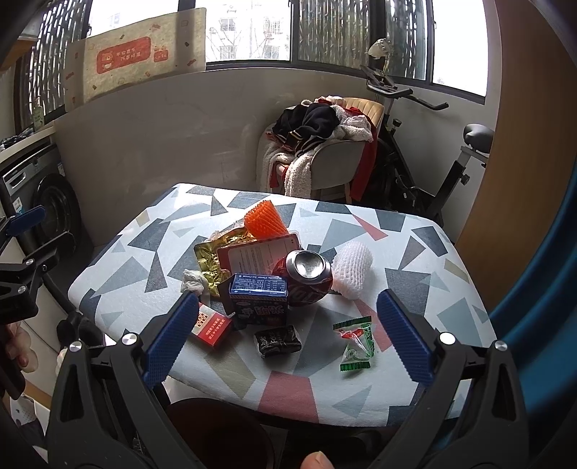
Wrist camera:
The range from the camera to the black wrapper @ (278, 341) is twenty-nine centimetres.
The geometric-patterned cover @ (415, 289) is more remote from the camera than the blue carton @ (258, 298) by nine centimetres.
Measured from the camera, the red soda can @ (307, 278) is thirty-one centimetres away.
